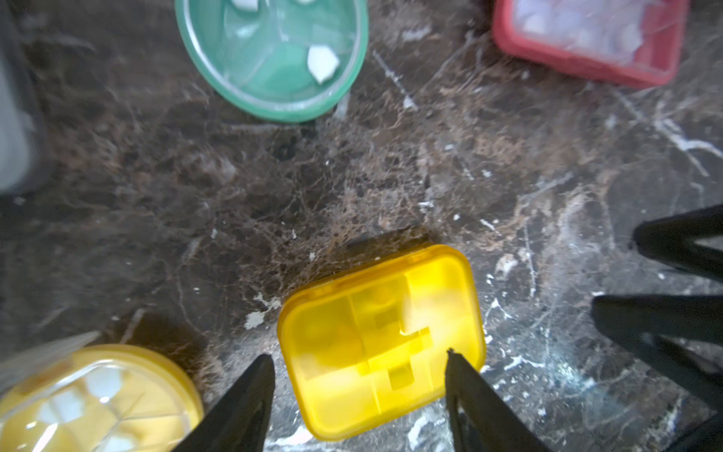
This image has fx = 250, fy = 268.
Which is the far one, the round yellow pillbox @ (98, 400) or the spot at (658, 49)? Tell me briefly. The spot at (658, 49), I'd say.
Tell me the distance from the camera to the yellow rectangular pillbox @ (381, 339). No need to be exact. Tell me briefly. Estimated at 12 cm.
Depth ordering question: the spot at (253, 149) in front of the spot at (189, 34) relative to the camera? No.
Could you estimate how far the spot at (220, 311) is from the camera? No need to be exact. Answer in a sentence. The depth is 12 cm.
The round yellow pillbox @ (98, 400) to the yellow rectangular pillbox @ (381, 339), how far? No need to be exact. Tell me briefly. Close to 13 cm.
